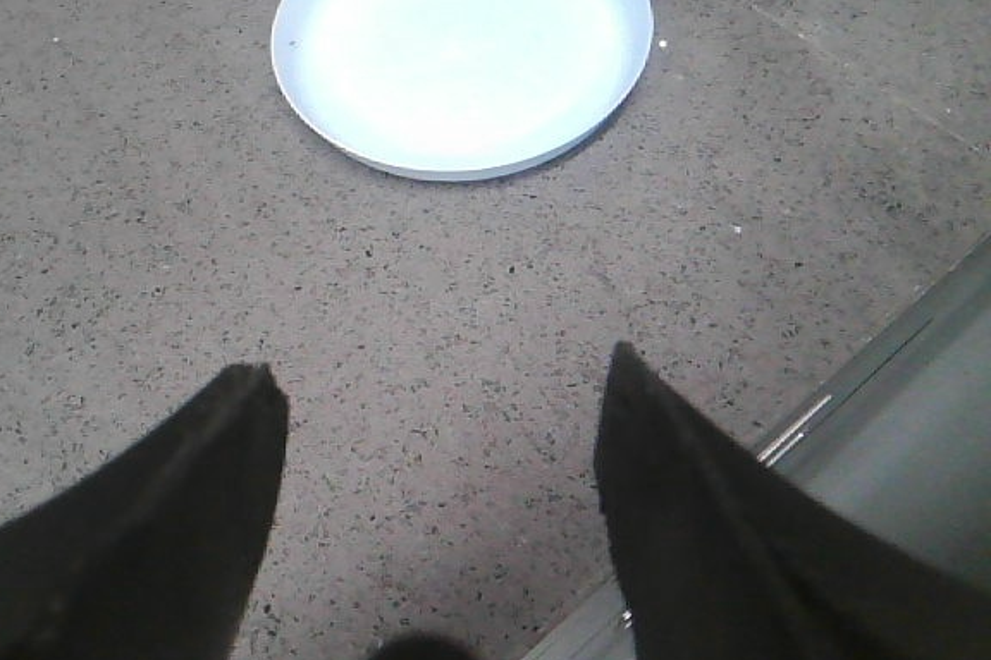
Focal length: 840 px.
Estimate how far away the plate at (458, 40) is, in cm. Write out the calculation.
Physical size: about 18.2 cm
Edge pixels: (272, 41), (649, 41)
Size in pixels = 649 - 272 = 377 px
Depth = focal length * physical size / size in pixels = 840 * 18.2 / 377 = 40.6 cm
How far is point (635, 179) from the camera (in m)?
0.372
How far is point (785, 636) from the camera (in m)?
0.071
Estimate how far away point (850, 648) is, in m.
0.064
